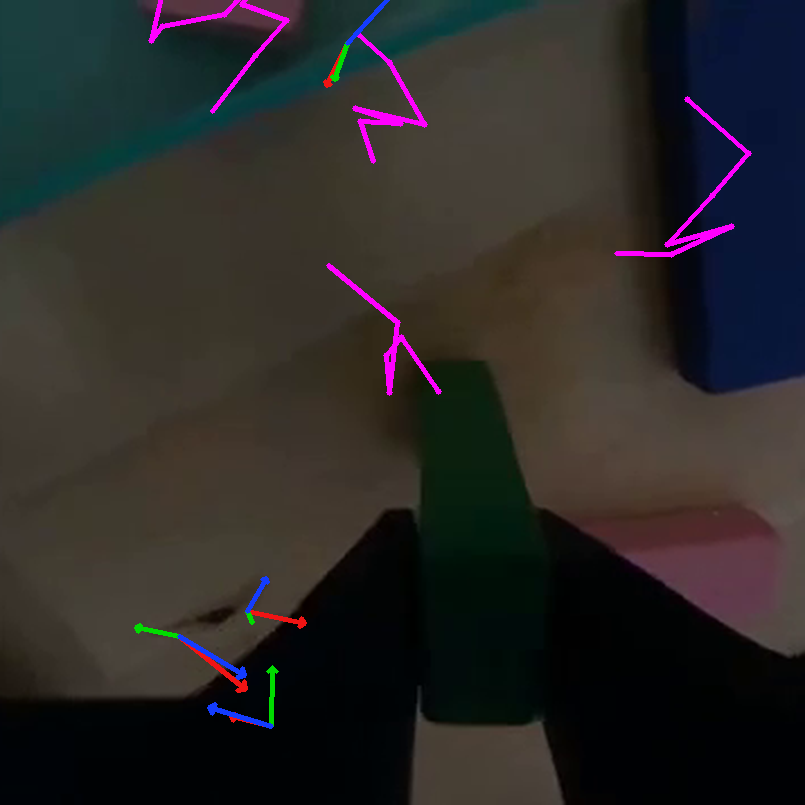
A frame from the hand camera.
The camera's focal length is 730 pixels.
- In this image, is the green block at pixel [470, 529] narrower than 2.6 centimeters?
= Yep
